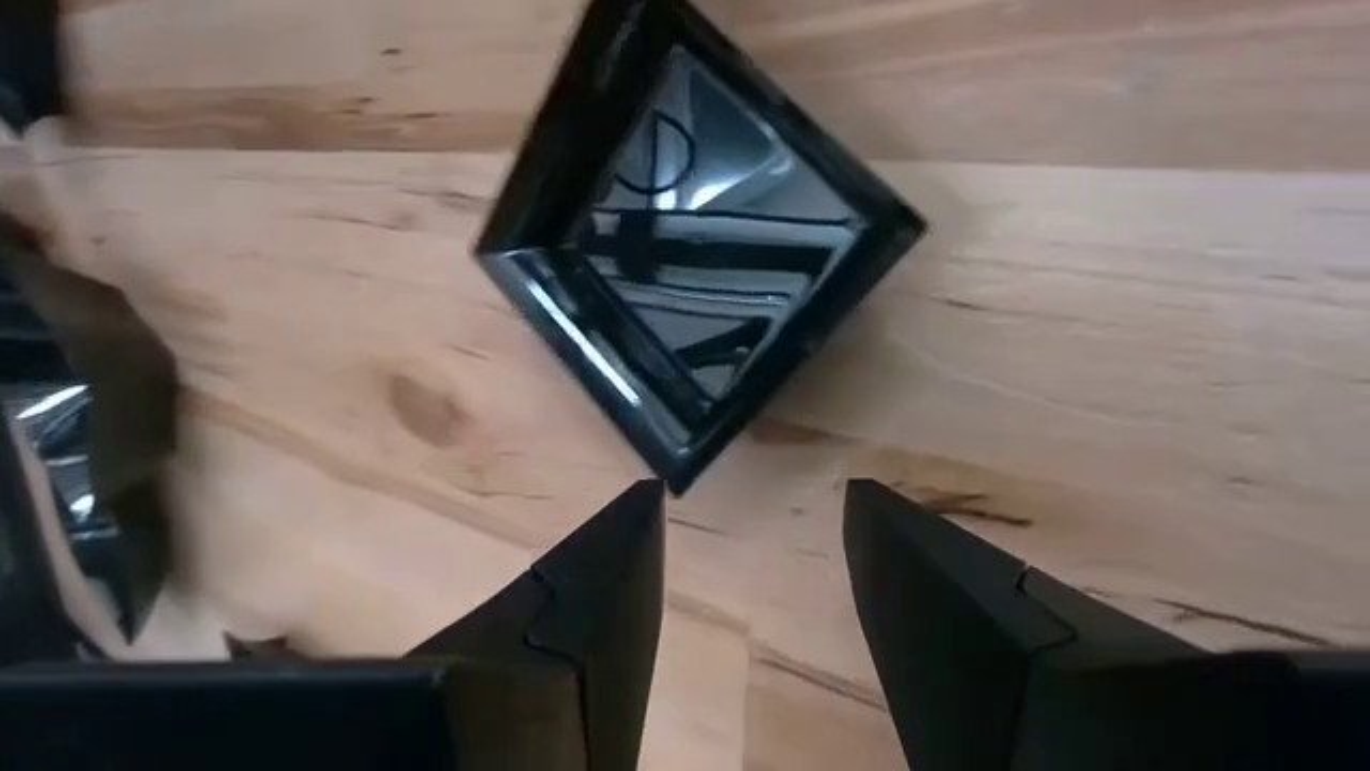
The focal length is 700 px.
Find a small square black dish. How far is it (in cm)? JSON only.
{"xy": [692, 236], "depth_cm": 11.4}
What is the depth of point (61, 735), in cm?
3.5
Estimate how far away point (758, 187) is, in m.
0.105
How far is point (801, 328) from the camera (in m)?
0.103
